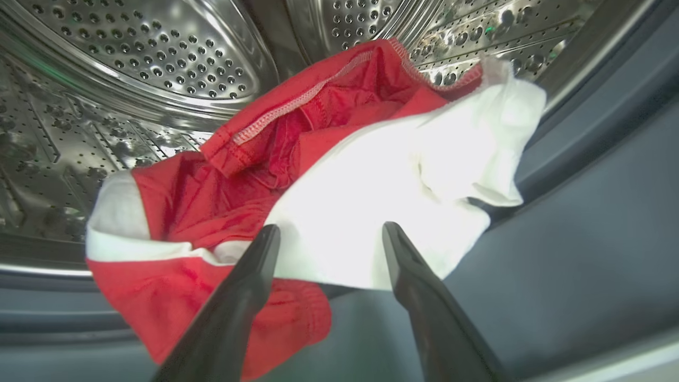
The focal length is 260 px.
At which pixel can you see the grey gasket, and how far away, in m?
[584, 211], 0.222 m

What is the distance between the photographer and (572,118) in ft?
0.749

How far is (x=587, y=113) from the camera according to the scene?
0.218 meters

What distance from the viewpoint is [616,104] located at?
19.7 centimetres

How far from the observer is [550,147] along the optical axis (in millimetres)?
247

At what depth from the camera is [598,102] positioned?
208 millimetres

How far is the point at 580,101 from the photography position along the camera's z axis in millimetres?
220

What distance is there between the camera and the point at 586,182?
0.227 metres

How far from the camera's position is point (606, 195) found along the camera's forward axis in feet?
0.694
